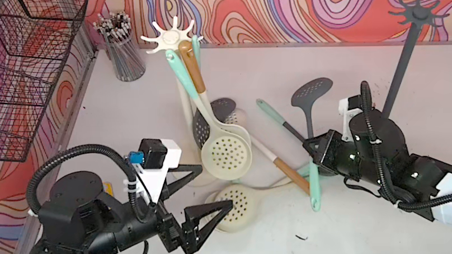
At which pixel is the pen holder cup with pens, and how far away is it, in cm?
(113, 29), 101.2 cm
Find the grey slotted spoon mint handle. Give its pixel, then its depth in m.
(268, 109), 1.075 m
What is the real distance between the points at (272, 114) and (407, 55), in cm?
39.4
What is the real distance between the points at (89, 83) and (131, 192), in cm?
71.8
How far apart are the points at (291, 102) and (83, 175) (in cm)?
49.4
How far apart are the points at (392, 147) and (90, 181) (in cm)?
41.3
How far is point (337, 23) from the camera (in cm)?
121.5
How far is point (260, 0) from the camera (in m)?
1.151
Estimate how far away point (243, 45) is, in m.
1.264
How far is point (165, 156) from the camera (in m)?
0.527
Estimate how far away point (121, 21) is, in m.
1.044
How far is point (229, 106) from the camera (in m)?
1.035
